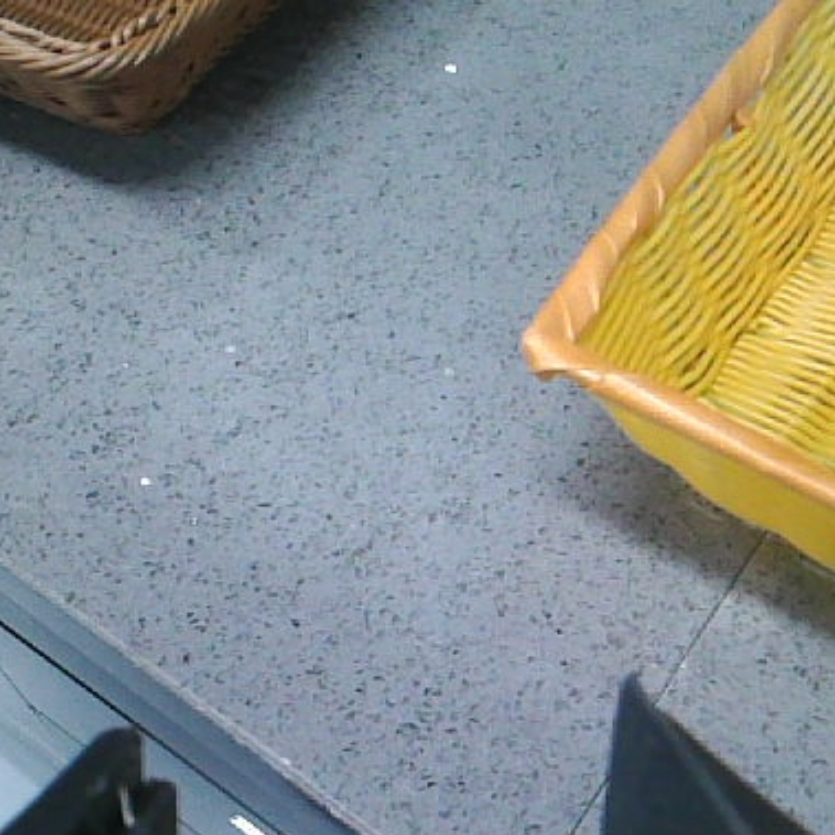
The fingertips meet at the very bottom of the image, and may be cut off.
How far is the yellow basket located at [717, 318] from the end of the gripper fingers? about 277 mm
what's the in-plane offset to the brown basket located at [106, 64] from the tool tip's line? left: 95 mm, up: 80 mm
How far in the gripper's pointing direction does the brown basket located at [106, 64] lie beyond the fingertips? about 316 mm
